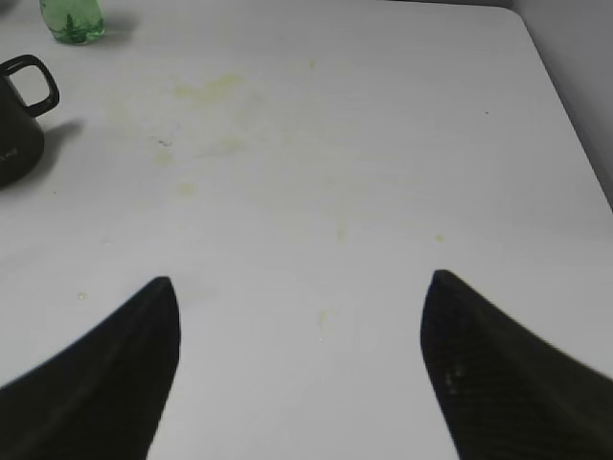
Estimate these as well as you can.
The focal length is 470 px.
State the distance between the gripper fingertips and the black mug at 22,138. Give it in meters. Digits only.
0.368
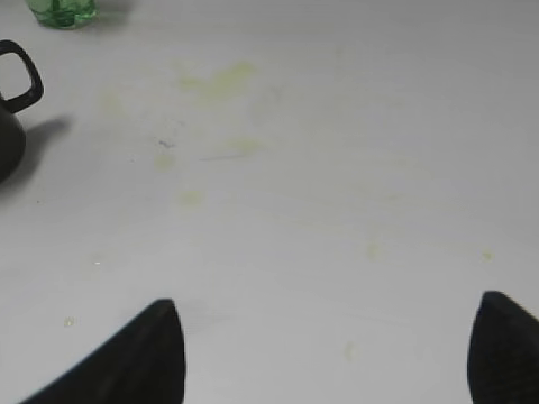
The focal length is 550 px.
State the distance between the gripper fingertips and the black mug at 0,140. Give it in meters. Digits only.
0.369
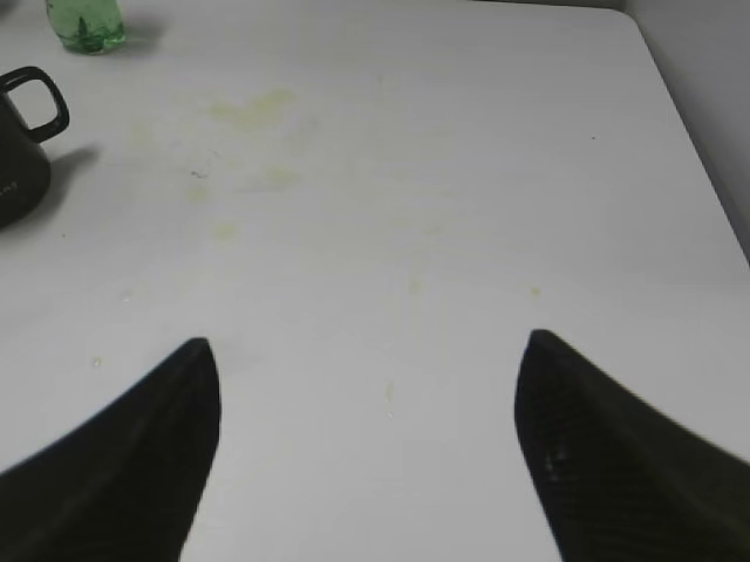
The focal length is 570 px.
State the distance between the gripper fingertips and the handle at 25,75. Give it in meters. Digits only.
0.383
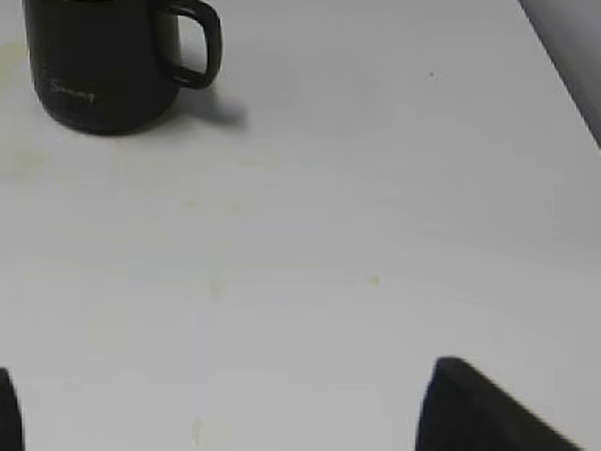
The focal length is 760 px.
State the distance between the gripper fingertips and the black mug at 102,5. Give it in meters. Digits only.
0.313
